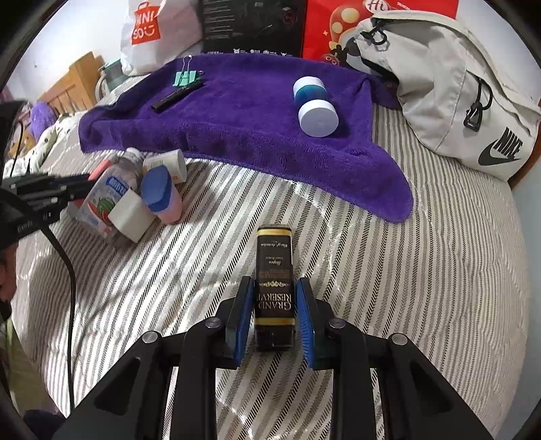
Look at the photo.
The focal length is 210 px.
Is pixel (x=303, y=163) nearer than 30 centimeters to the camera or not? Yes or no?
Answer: yes
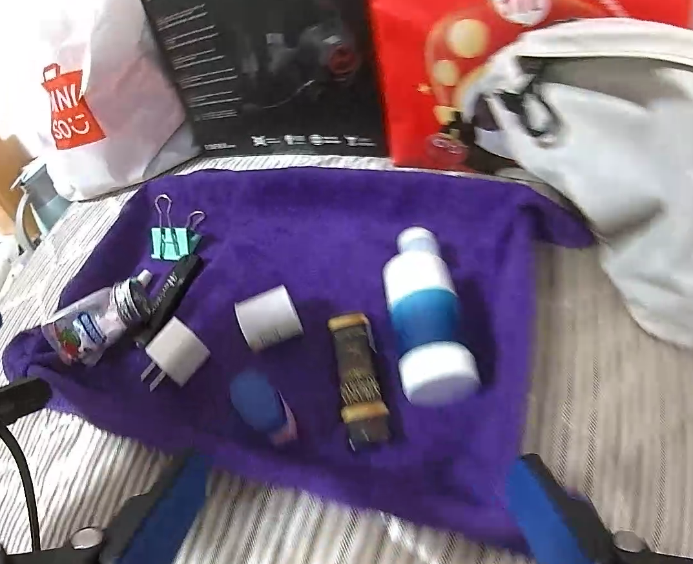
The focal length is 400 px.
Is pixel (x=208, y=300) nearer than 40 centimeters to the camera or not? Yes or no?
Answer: yes
